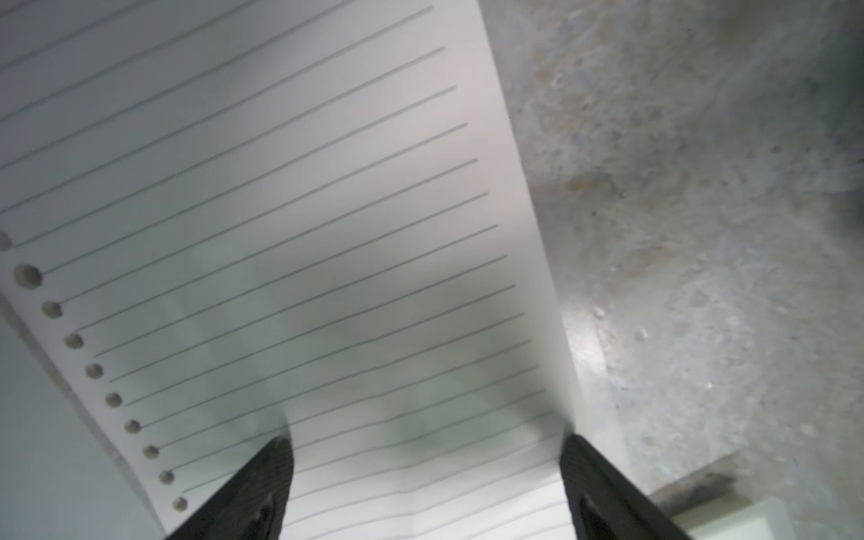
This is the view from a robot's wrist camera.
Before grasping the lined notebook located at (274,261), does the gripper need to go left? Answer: yes
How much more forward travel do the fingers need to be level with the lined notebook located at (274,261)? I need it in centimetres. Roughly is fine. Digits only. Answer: 2
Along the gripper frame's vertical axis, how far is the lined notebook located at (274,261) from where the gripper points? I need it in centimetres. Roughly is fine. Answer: 5 up
